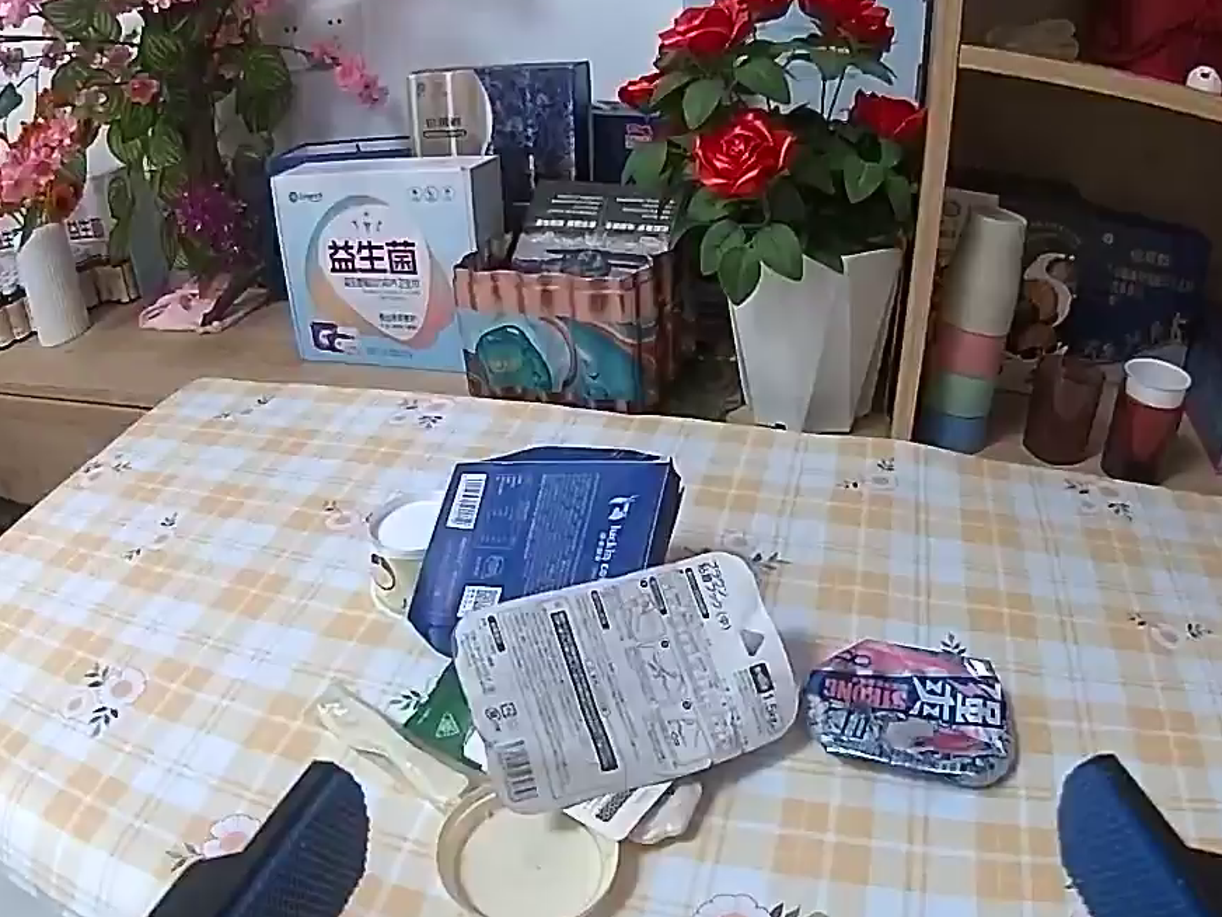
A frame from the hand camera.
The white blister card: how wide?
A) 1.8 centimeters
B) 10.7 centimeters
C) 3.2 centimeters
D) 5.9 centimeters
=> B)
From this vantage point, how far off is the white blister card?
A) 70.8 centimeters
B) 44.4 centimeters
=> B)
